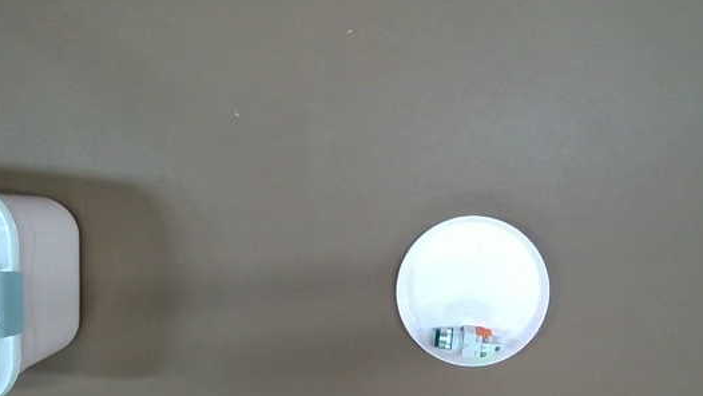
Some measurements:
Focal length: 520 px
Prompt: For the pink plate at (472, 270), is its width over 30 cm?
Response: no

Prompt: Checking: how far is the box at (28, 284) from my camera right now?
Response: 52.9 cm

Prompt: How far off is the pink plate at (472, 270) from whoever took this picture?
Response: 63.6 cm

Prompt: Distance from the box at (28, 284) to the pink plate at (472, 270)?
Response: 48.0 cm

